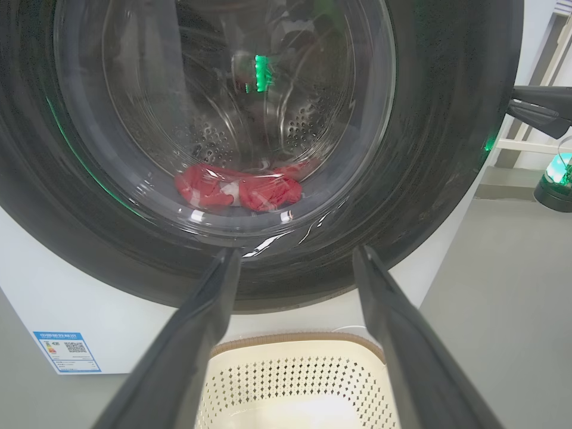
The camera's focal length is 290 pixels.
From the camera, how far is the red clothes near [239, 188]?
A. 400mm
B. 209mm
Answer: A. 400mm
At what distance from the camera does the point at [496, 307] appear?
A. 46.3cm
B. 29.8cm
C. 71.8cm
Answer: C. 71.8cm
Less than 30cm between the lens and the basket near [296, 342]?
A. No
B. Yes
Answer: A. No
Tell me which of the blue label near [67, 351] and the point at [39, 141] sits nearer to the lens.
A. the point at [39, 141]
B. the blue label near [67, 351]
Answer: A. the point at [39, 141]
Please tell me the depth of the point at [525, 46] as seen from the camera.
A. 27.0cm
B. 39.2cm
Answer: A. 27.0cm
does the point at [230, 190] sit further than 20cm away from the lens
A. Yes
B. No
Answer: A. Yes
